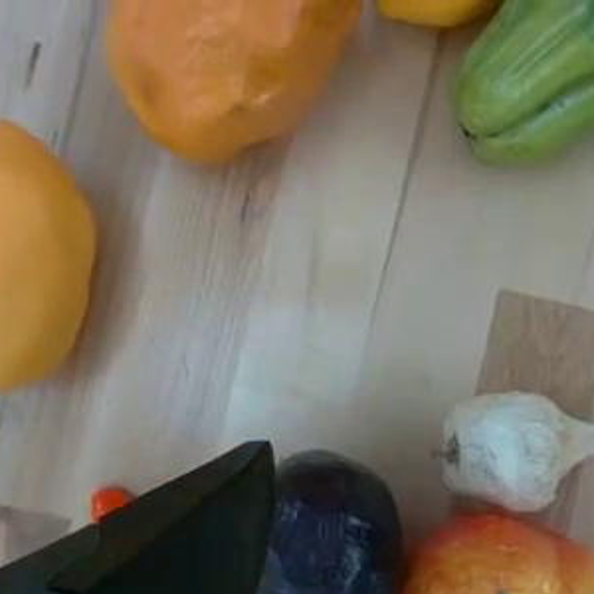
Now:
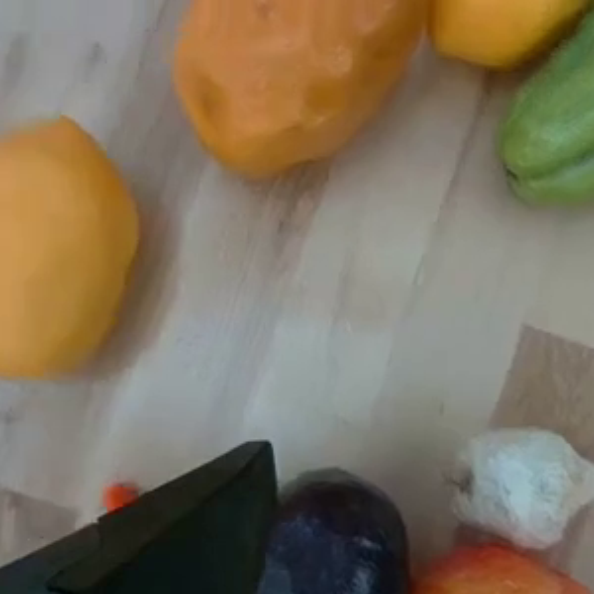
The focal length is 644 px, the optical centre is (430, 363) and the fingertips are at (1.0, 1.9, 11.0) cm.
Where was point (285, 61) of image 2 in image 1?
[220, 36]
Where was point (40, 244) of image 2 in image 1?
out of view
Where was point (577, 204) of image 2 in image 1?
[540, 160]
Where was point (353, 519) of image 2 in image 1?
[339, 499]
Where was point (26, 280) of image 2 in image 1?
out of view
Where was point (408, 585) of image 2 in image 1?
[403, 558]
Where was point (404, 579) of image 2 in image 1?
[398, 553]
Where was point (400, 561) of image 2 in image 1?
[392, 536]
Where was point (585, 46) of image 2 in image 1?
out of view
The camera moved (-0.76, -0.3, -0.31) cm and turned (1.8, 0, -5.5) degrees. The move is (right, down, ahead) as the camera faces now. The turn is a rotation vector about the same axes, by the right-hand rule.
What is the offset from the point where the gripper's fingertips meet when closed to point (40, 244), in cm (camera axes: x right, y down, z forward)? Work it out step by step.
Same point in image 1: out of view, so can't triangulate
Depth by eye: about 18.2 cm
Right of the camera = (x - centre x) * depth / focal length = (40 - 430) * 18.2 / 644 = -11.0 cm
Down from the camera = (y - centre y) * depth / focal length = (244 - 363) * 18.2 / 644 = -3.4 cm
Offset = (right, down, depth) - fingertips = (-11.0, -3.4, 18.2) - (1.0, 1.9, 11.0) = (-12.0, -5.3, 7.2) cm
Would the fingertips close on that exact spot? no
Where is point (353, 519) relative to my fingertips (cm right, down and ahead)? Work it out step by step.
Same point in image 1: (339, 499)
Lens distortion: small
Without the rotation = (339, 499) rotated by (-1.8, 0, 5.5) degrees = (325, 511)
Shift in x = 325 - 353 = -28 px
Pixels from centre = 325 - 430 = -105 px
Depth = (focal length * move right - pixels from centre * move ahead) / shift = (644 * (-0.76) - (-105) * (-0.31)) / (-28) = (-489.44 - 32.55) / (-28) = -521.99 / (-28) = 18.6 cm
Right of the camera = (x - centre x) * depth / focal length = (353 - 430) * 18.6 / 644 = -2.2 cm
Down from the camera = (y - centre y) * depth / focal length = (519 - 363) * 18.6 / 644 = 4.5 cm
Offset = (right, down, depth) - fingertips = (-2.2, 4.5, 18.6) - (1.0, 1.9, 11.0) = (-3.2, 2.6, 7.6) cm
Would the fingertips close on that exact spot? no
